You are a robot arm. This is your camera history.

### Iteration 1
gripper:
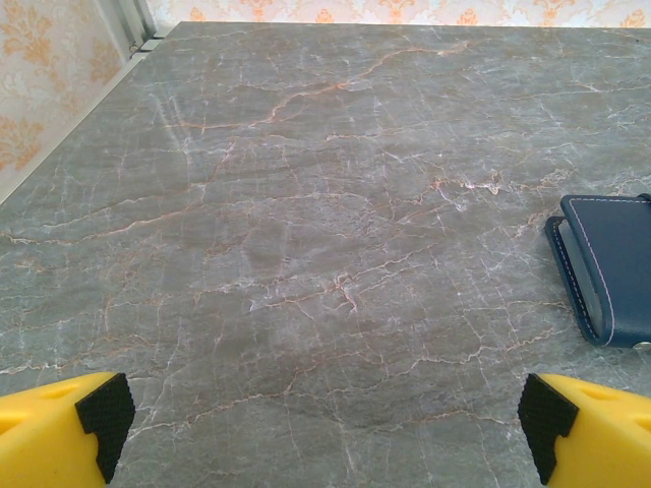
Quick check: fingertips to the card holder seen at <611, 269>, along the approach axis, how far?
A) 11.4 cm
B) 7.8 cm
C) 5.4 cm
B
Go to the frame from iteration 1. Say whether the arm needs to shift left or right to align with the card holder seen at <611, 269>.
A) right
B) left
A

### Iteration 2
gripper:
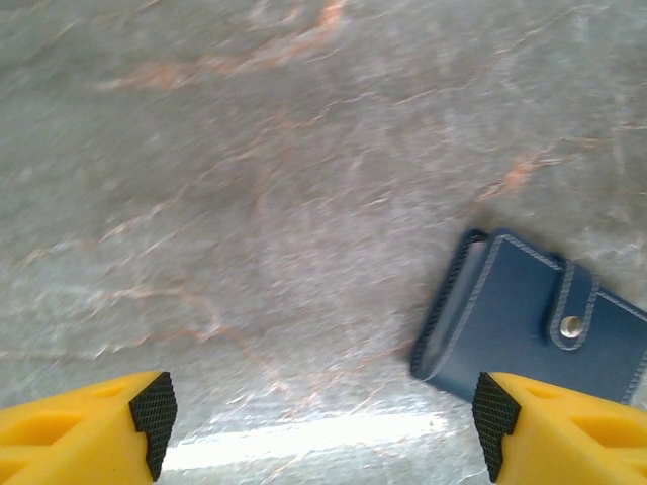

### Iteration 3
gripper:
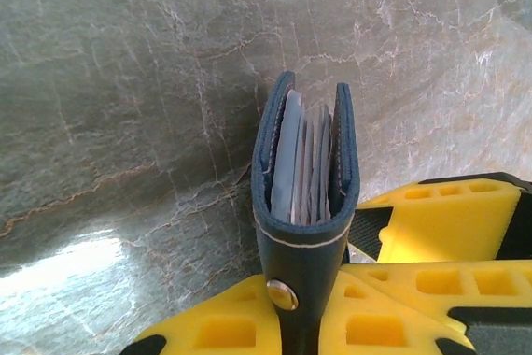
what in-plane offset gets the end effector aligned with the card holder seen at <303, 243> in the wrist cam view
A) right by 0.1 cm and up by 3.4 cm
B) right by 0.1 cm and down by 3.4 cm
A

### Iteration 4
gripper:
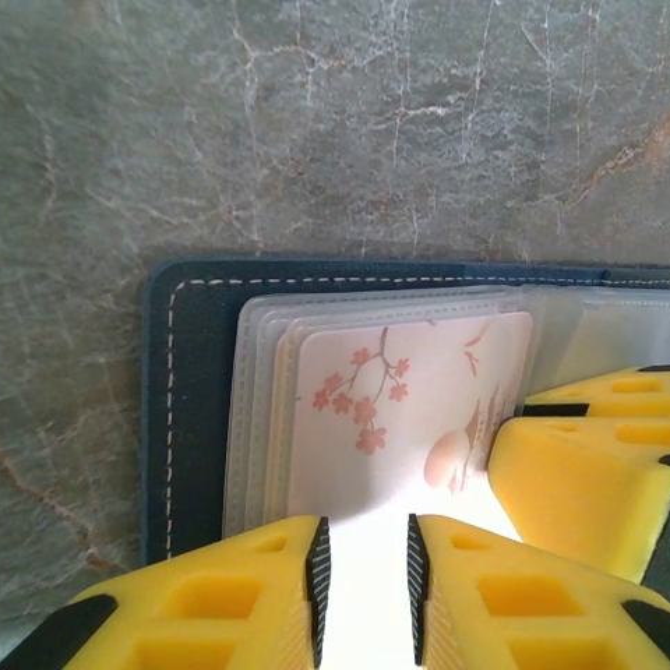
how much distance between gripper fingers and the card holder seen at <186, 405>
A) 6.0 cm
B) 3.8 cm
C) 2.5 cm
B
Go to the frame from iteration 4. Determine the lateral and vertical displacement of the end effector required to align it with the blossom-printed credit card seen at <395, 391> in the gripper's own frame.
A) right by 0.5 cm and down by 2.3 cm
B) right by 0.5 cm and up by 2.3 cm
B
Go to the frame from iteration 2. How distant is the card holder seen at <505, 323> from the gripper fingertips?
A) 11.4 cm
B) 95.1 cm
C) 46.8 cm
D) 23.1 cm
A
